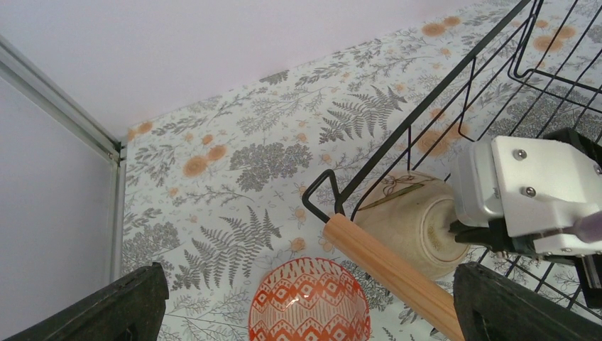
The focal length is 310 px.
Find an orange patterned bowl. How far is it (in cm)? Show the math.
Location: (310, 303)
Opposite edges: (253, 299), (365, 299)
Size in the image = 365 − 253 = 112 px
Real size ≈ 11.1 cm
Depth = focal length × real size / size in the image = 310 × 11.1 / 112 = 30.7 cm
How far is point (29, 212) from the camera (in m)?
0.377
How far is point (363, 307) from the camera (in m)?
0.292
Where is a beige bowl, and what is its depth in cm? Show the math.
Location: (406, 213)
Opposite edges: (377, 186), (466, 253)
Size in the image = √((466 − 377)² + (253 − 186)²) = 111 px
Real size ≈ 10.0 cm
Depth = focal length × real size / size in the image = 310 × 10.0 / 111 = 27.9 cm
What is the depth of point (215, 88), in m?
0.572
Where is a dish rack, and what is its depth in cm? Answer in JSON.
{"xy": [544, 84], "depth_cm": 45.4}
